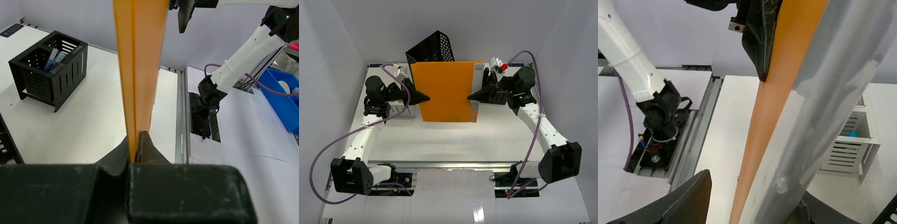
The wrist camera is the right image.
Input: In 3D, how far are the fingertips from the white slotted organizer located at (x=850, y=144), in centimeters? Leave out the unit.
Output: 39.1
